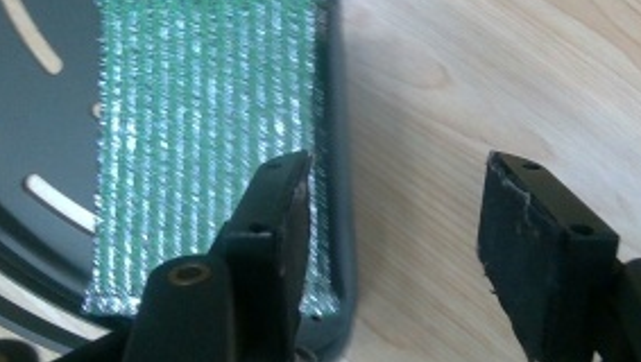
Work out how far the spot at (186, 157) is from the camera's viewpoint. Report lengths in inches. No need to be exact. About 6 inches
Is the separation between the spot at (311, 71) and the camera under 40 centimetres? Yes
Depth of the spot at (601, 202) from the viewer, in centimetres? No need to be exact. About 18 centimetres
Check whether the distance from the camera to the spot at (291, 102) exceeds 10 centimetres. Yes
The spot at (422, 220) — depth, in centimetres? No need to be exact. About 19 centimetres
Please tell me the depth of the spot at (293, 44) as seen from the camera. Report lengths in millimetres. About 157 millimetres
